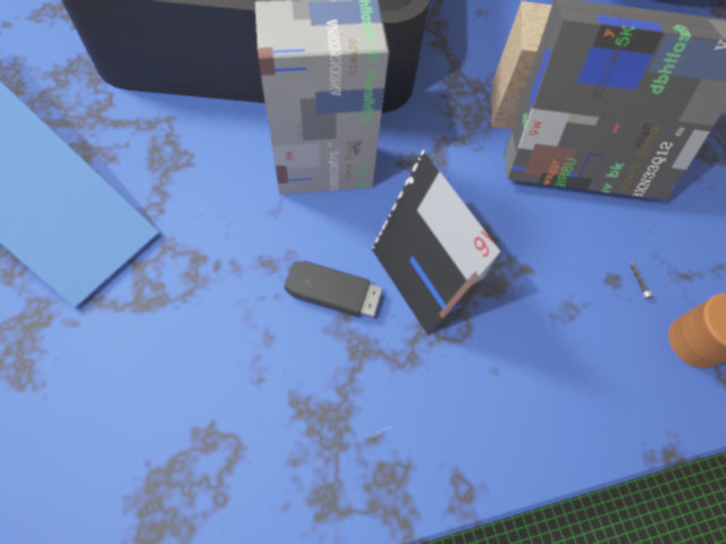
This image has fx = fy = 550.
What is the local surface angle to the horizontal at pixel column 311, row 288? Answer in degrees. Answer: 1 deg
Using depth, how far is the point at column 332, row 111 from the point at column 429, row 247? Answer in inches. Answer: 2.9 inches
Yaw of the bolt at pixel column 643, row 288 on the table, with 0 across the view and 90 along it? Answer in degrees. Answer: 76 deg
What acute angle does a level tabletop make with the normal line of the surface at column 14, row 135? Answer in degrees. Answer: 64 deg
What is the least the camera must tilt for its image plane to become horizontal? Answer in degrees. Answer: 26 deg
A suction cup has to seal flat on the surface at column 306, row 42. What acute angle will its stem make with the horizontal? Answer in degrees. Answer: 90 deg
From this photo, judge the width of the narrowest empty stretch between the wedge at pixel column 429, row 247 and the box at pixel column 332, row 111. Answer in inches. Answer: 1.3 inches
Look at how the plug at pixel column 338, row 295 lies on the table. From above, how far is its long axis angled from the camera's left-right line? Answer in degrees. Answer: 17 deg
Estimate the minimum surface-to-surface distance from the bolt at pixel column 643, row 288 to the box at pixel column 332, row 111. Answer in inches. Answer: 5.6 inches
